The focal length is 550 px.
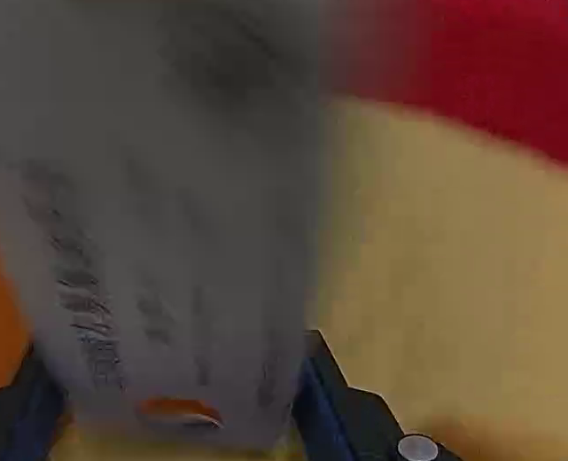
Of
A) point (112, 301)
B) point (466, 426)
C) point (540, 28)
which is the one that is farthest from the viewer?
point (540, 28)

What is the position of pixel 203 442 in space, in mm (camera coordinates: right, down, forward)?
(-16, 48, 115)

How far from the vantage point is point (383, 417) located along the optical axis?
9.3 cm

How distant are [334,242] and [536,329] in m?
0.059

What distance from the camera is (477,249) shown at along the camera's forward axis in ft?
0.454

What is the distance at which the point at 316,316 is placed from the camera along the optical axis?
13.1 centimetres

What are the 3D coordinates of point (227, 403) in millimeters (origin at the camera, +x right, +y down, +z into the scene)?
(-10, 32, 99)

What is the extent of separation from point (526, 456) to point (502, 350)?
2.8 centimetres

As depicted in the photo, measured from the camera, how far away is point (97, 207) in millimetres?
62

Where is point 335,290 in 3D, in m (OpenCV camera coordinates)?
(0.013, 0.015, 0.133)

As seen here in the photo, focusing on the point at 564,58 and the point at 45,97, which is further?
the point at 564,58

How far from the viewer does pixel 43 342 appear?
0.084 meters

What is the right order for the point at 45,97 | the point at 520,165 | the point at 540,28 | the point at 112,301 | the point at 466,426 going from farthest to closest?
the point at 540,28 > the point at 520,165 > the point at 466,426 > the point at 112,301 > the point at 45,97

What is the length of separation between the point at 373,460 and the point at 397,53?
120 millimetres

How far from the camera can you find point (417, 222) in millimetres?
141

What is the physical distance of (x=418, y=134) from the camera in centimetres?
15.0

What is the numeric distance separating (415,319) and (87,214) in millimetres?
92

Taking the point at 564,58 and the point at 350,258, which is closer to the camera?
the point at 350,258

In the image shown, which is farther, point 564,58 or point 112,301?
point 564,58

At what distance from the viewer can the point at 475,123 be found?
0.152 m

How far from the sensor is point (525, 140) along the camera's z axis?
15.1 centimetres

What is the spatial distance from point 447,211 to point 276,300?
0.267 ft

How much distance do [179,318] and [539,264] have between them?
104 mm
